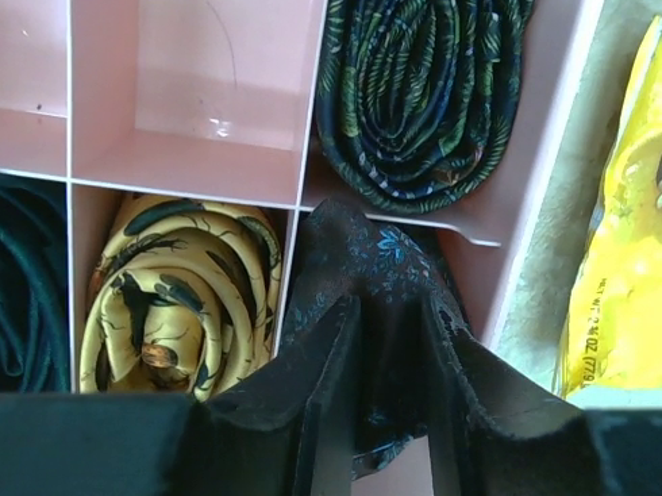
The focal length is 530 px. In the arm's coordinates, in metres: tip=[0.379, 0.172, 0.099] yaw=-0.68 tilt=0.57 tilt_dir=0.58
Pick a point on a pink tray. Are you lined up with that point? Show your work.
Pink tray: at (135, 45)
Going straight down, the gripper lands at: (389, 303)
Gap right in the picture: about -0.075 m
Gap up in the picture: about 0.069 m
Picture right, in the arm's axes = (cos(yaw), sin(yaw)) = (cos(-0.68), sin(-0.68)) = (0.778, -0.629)
Picture up, in the arm's axes = (-sin(yaw), cos(yaw)) = (0.629, 0.778)
Move = gap right * picture right + gap up * picture up = -0.075 * (0.778, -0.629) + 0.069 * (0.629, 0.778) = (-0.015, 0.101) m
New position = tip + move = (0.379, 0.172) + (-0.015, 0.101) = (0.364, 0.273) m
Length of the move = sqrt((-0.015)^2 + 0.101^2) = 0.102 m
Lined up (within 0.02 m)? 0.102 >= 0.02, so no
